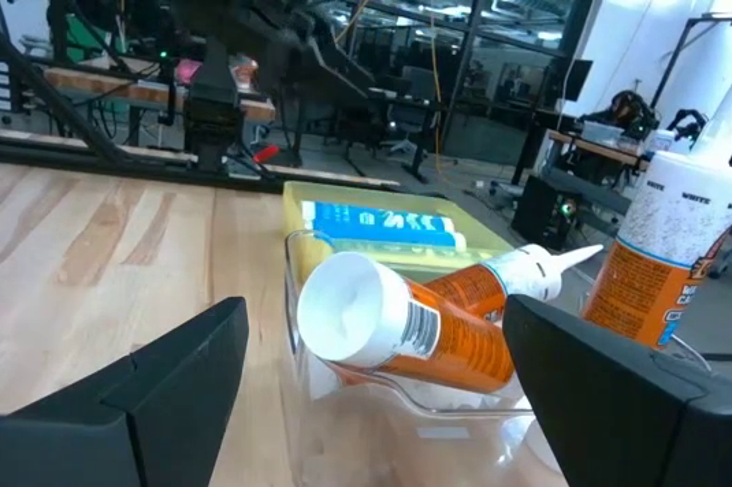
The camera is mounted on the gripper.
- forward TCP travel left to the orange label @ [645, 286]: 5.1 in
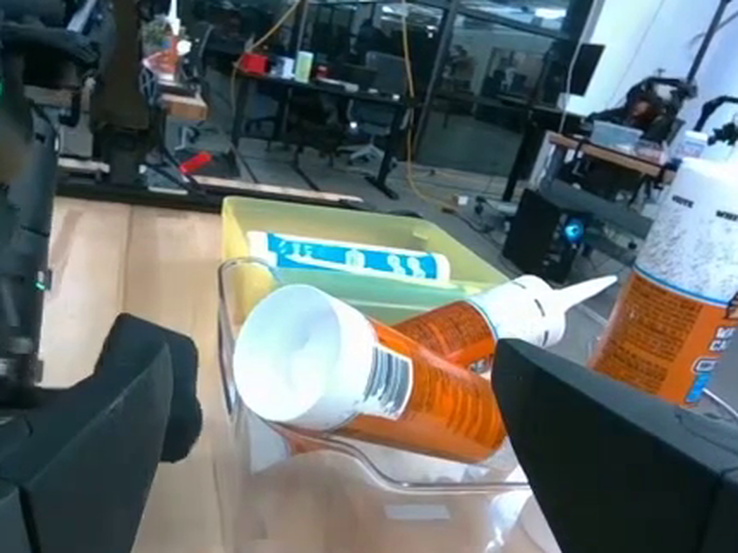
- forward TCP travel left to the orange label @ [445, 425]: 3.7 in
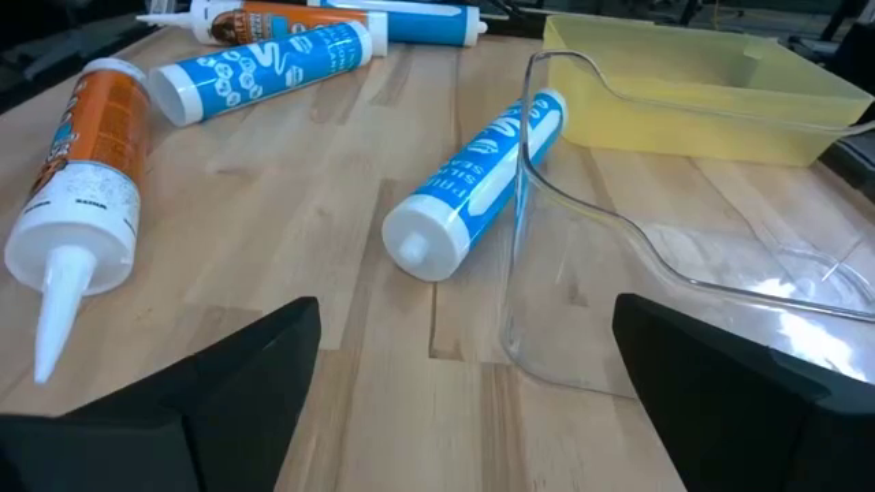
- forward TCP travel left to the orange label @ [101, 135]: 6.9 in
